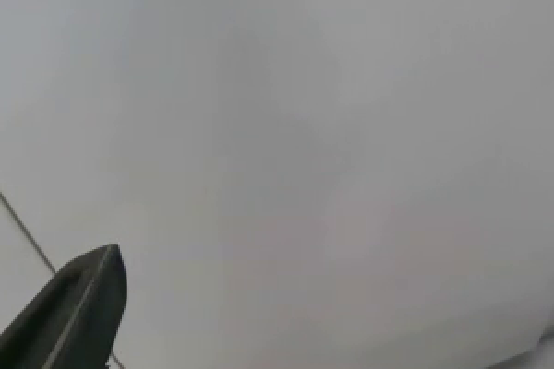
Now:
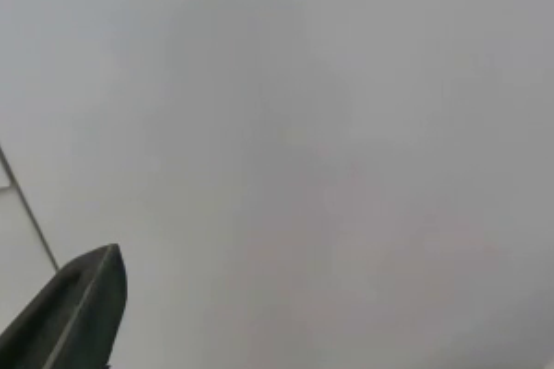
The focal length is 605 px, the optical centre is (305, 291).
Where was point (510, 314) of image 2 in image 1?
[519, 256]
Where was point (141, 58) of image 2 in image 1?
[98, 24]
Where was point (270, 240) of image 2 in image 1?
[262, 205]
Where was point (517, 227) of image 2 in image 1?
[521, 166]
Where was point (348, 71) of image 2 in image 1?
[325, 16]
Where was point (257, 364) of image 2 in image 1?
[263, 331]
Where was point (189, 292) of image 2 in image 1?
[183, 266]
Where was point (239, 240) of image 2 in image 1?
[229, 208]
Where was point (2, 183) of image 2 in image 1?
out of view
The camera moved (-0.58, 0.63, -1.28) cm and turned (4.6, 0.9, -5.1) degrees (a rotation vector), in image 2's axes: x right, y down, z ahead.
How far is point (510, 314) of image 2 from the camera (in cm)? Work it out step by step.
Match in image 1: (519, 256)
Lens distortion: small
Without the rotation = (519, 256) rotated by (-4.6, -0.9, 5.1) degrees = (508, 323)
Disparity in y = 323 - 314 = 9 px, too small to triangulate
Depth by eye ≈ 48.7 cm
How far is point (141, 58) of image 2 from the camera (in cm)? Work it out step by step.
Match in image 1: (98, 24)
Lens distortion: small
Without the rotation = (98, 24) rotated by (-4.6, -0.9, 5.1) degrees = (116, 62)
Disparity in x = 116 - 141 = -25 px
Pixels from centre = 116 - 305 = -189 px
Depth = (focal length * move right - pixels from centre * move ahead) / disparity = (605 * (-0.58) - (-189) * (-1.28)) / (-25) = (-350.9 - 241.92) / (-25) = -592.82 / (-25) = 23.7 cm
